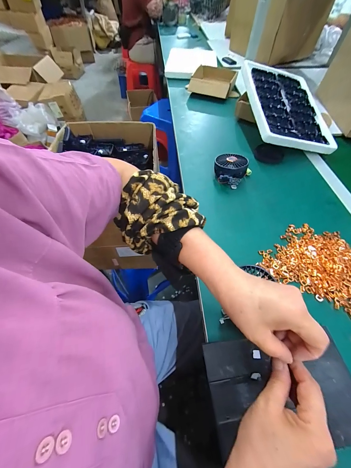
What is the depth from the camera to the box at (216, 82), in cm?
86.0
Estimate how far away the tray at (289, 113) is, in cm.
63.2
